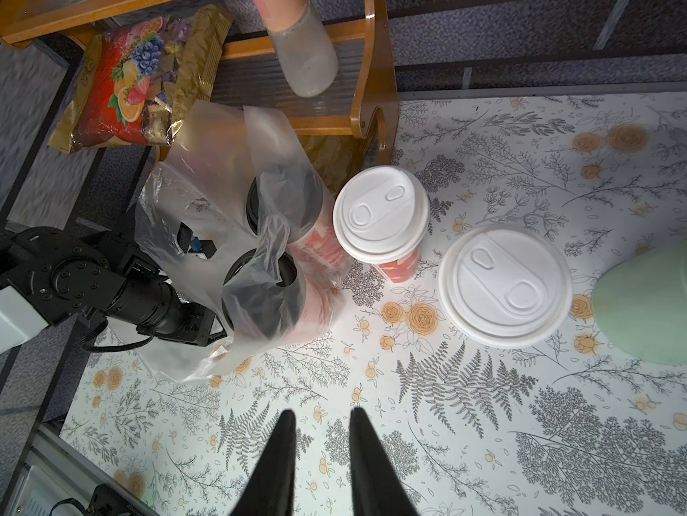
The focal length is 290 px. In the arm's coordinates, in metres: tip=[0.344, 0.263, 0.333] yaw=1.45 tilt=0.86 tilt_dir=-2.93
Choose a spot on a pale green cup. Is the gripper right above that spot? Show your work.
Pale green cup: pixel (661, 303)
Spot straight below the gripper: (404, 383)
Offset right in the picture ≈ 0.218 m
Offset up in the picture ≈ 0.066 m
Picture right, in the arm's axes = (cos(yaw), sin(yaw)) = (cos(1.45), sin(1.45)) = (0.121, 0.993)
Picture up, in the arm's axes = (-sin(yaw), cos(yaw)) = (-0.993, 0.121)
Move = offset right * picture right + offset up * picture up = 0.218 * (0.121, 0.993) + 0.066 * (-0.993, 0.121) = (-0.039, 0.224) m
Goal = tip + move = (0.344, 0.263) + (-0.039, 0.224) = (0.305, 0.487) m
Length of the move = sqrt((-0.039)^2 + 0.224^2) = 0.227 m
Lined up (within 0.02 m)? 0.227 >= 0.02, so no
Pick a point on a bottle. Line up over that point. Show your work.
Bottle: pixel (304, 57)
Spot straight below the gripper: (404, 383)
Offset right in the picture ≈ -0.063 m
Offset up in the picture ≈ 0.318 m
Picture right, in the arm's axes = (cos(yaw), sin(yaw)) = (cos(1.45), sin(1.45)) = (0.121, 0.993)
Picture up, in the arm's axes = (-sin(yaw), cos(yaw)) = (-0.993, 0.121)
Move = offset right * picture right + offset up * picture up = -0.063 * (0.121, 0.993) + 0.318 * (-0.993, 0.121) = (-0.323, -0.024) m
Goal = tip + move = (0.344, 0.263) + (-0.323, -0.024) = (0.021, 0.239) m
Length of the move = sqrt((-0.323)^2 + (-0.024)^2) = 0.324 m
Lined up already (within 0.02 m)? 0.324 >= 0.02, so no
